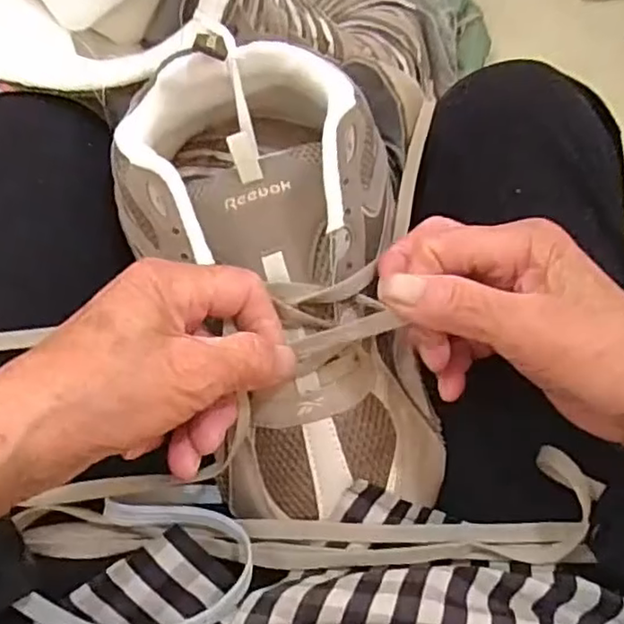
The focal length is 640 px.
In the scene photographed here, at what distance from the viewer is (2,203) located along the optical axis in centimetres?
31.4

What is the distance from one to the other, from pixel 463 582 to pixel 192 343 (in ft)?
0.474

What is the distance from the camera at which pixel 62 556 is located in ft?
0.897

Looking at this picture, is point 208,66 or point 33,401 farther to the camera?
point 208,66

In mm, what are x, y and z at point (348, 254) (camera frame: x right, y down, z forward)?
(16, -26, 285)

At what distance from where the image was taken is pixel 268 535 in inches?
11.21

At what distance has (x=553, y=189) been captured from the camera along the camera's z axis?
32.6cm

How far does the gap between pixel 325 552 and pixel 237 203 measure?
0.547ft

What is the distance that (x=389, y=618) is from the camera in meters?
0.237

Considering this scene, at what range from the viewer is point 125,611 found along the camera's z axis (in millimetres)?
258

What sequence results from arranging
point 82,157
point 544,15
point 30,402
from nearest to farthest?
1. point 30,402
2. point 82,157
3. point 544,15

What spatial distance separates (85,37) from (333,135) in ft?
0.760

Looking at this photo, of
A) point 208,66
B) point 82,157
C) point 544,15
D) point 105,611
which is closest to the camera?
point 105,611

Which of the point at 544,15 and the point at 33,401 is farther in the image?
the point at 544,15

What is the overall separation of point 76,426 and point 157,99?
173 mm

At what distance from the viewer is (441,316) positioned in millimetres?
236

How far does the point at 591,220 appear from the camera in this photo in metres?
0.327

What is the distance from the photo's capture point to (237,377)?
241mm

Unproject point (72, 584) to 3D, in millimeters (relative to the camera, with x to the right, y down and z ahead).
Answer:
(-101, 114, 268)

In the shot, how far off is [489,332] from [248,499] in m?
0.150

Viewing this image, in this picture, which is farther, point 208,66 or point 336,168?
point 208,66

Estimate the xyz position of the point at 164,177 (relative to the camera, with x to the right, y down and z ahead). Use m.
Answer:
(-0.062, -0.057, 0.271)

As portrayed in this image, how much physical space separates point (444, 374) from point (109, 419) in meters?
0.144
